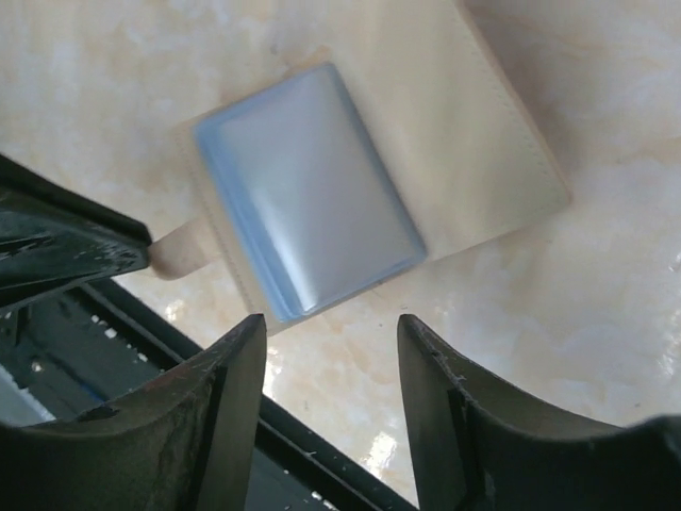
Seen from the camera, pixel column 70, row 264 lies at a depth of 18.6 centimetres.
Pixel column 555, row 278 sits 17.9 centimetres from the camera.
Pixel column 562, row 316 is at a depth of 18.1 centimetres.
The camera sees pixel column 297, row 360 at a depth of 25.1 centimetres.
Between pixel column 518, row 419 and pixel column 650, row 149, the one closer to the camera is pixel column 518, row 419.
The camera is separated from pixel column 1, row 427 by 3.7 centimetres.
